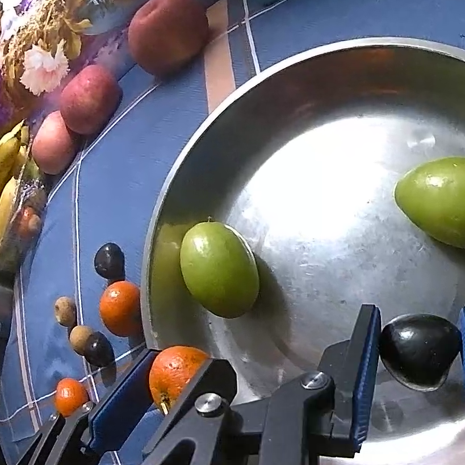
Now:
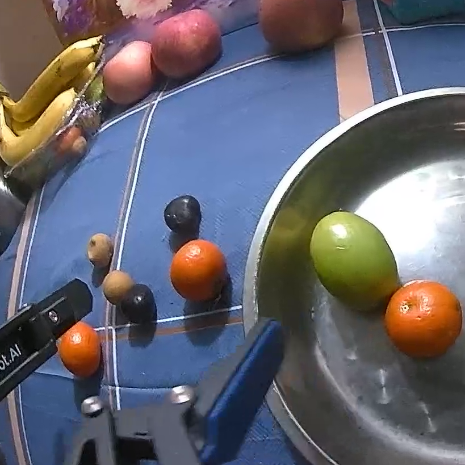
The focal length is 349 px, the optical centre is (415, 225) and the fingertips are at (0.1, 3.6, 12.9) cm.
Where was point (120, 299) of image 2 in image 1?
[82, 350]
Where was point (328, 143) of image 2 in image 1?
[183, 158]
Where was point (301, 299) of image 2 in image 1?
[197, 314]
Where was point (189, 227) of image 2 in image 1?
[115, 271]
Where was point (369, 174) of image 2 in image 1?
[234, 173]
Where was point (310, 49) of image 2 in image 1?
[185, 65]
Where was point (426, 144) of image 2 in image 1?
[281, 124]
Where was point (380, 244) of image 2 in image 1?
[233, 250]
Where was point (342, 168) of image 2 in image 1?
[212, 175]
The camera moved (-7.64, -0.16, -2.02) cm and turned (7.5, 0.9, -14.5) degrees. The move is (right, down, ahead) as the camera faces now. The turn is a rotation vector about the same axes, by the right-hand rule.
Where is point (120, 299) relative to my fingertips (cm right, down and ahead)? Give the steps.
Same point in image 1: (82, 350)
Lens distortion: too large to triangulate
Estimated depth ≈ 17.0 cm
Right of the camera ≈ -20.2 cm
Down from the camera ≈ 5.1 cm
From the fingertips = (right, down, depth) - fingertips = (-20.2, 5.1, 17.0) - (0.1, 3.6, 12.9) = (-20.3, 1.5, 4.1) cm
Between the fingers? no
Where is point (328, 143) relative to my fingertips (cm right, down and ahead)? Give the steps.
Same point in image 1: (183, 158)
Lens distortion: too large to triangulate
Estimated depth ≈ 19.0 cm
Right of the camera ≈ -5.0 cm
Down from the camera ≈ -4.7 cm
From the fingertips = (right, down, depth) - fingertips = (-5.0, -4.7, 19.0) - (0.1, 3.6, 12.9) = (-5.1, -8.3, 6.1) cm
Between the fingers? no
